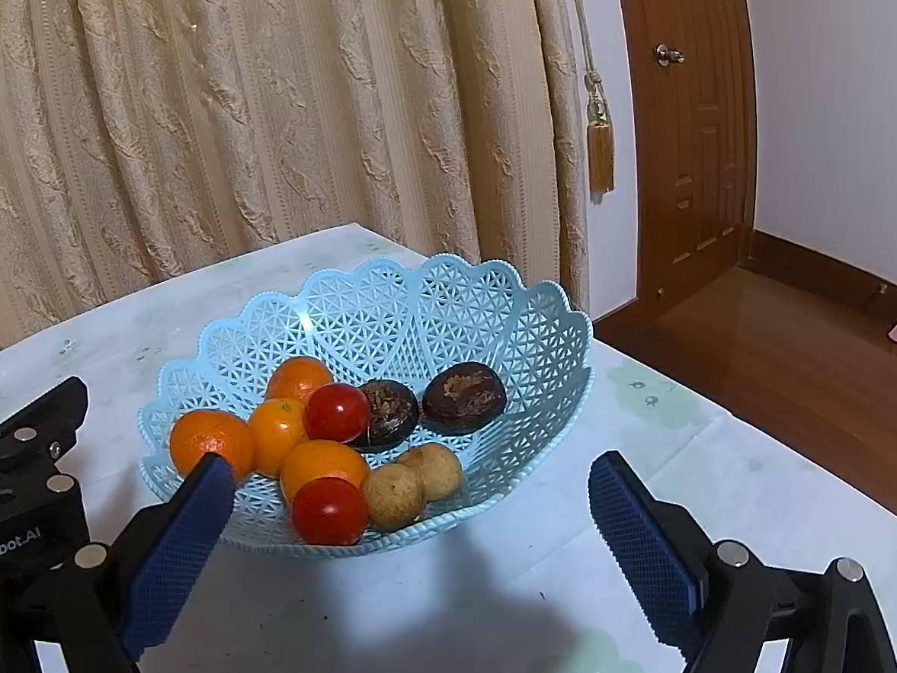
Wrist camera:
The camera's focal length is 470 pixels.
Q1. Relative to the brown fuzzy fruit at (440, 471), how far left/right, up/down and forward/back is the dark fruit at (465, 395), using the camera's directions?
A1. Right 0.014 m, up 0.026 m, forward 0.038 m

Q2. Is the dark fruit at (465, 395) too wide to fit in the gripper, which opens to 0.06 m? (Y/N)
A2. N

Q3. Quick one: is the brown fuzzy fruit at (440, 471) closer to the lens than the light blue lattice basket at (380, 320), or farther?
A3. Closer

Q4. To reach the light blue lattice basket at (380, 320), which vertical direction in the picture must the brown fuzzy fruit at (440, 471) travel?
A4. Up

